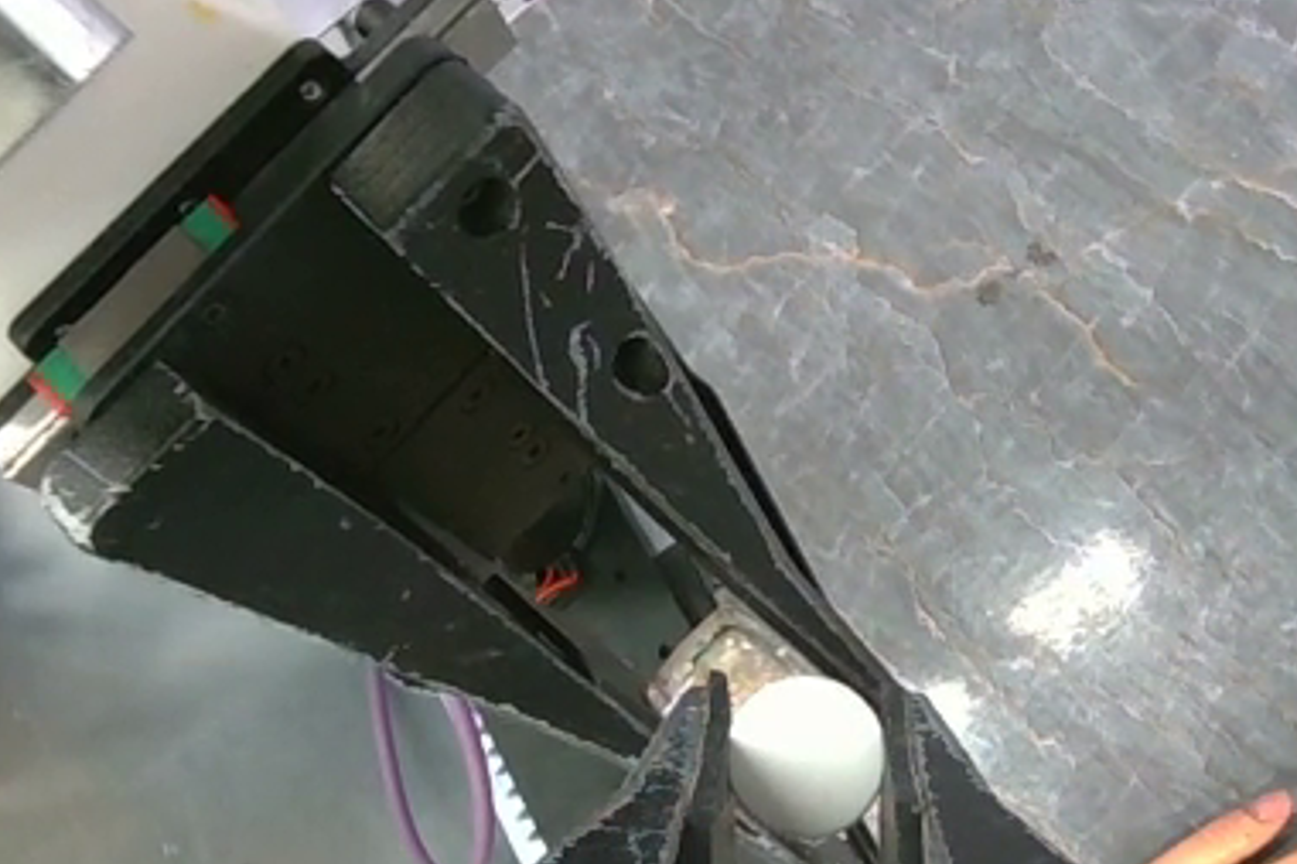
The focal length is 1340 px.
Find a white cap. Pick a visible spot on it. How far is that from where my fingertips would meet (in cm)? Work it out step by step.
Where the fingertips would meet: at (812, 719), depth ≈ 14.9 cm
White cap: at (810, 732), depth ≈ 12.8 cm
Ahead = object depth - fingertip depth = 12.8 - 14.9 = -2.1 cm
Right of the fingertips ≈ 0.0 cm
Down from the fingertips ≈ -0.2 cm
Total distance = √(ahead² + right² + down²) = √((-2.1)² + 0.0² + (-0.2)²) = 2.1 cm
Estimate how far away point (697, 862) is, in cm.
9.7
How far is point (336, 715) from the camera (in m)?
0.61
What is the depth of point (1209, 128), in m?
0.54
